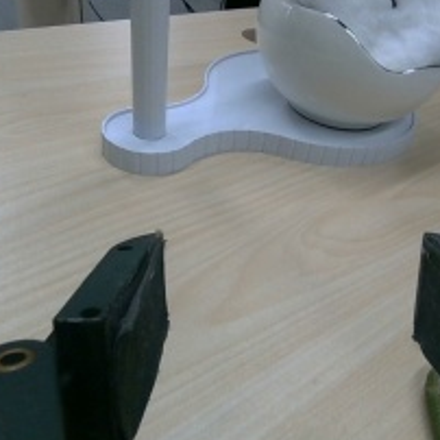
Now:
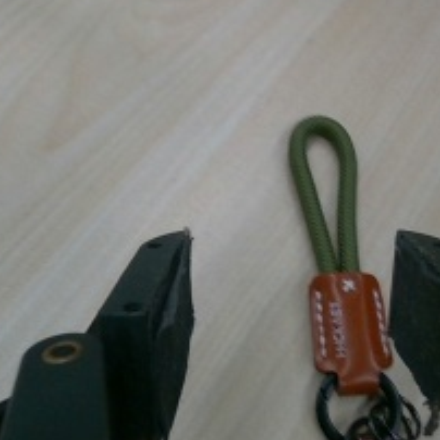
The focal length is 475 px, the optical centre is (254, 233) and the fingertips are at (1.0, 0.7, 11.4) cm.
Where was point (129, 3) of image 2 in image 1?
[300, 232]
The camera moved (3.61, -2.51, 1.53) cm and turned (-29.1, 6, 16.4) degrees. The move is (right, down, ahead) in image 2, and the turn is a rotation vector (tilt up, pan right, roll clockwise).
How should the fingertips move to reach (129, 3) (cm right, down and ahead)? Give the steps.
Same point in image 1: (300, 232)
Lens distortion: small
With the camera's turn undone = (300, 232) rotated by (29.1, -6, -16.4) degrees = (212, -37)
Parallax in x = 212 - 129 = 83 px
Pixels from centre = 212 - 254 = -42 px
Depth = (focal length * move right - pixels from centre * move ahead) / parallax = (475 * 3.61 - (-42) * 1.53) / 83 = (1714.75 - (-64.26)) / 83 = 1779.01 / 83 = 21.4 cm
Right of the camera = (x - centre x) * depth / focal length = (129 - 254) * 21.4 / 475 = -5.6 cm
Down from the camera = (y - centre y) * depth / focal length = (3 - 233) * 21.4 / 475 = -10.4 cm
Offset = (right, down, depth) - fingertips = (-5.6, -10.4, 21.4) - (1.0, 0.7, 11.4) = (-6.6, -11.1, 10.0) cm
Between the fingers? no
